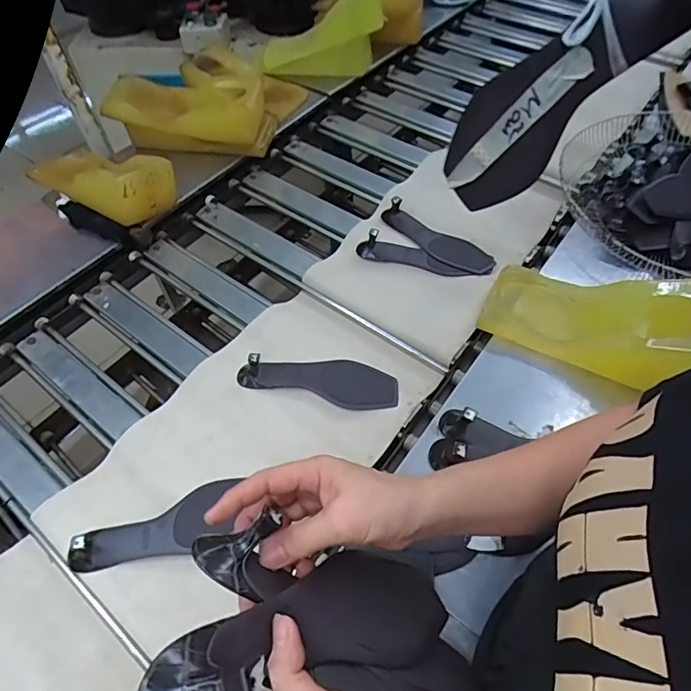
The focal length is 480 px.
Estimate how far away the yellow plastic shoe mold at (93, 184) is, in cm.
94.6
